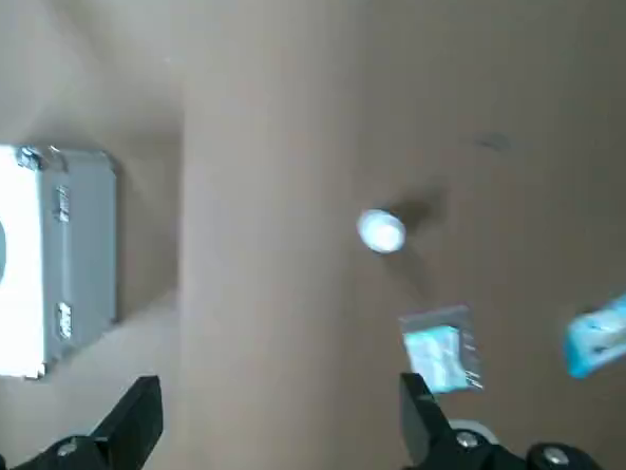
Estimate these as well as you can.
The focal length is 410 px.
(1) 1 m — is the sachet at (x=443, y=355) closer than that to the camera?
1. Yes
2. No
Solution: 1.
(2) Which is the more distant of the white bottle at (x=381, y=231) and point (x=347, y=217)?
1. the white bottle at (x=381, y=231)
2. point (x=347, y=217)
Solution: 2.
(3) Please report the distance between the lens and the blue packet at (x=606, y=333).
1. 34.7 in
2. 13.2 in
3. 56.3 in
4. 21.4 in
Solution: 4.
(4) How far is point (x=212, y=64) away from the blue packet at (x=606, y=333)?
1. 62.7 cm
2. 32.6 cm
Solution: 1.
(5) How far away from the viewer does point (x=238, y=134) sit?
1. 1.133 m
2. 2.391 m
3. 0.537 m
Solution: 3.
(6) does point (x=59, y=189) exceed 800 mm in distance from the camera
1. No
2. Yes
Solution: 1.
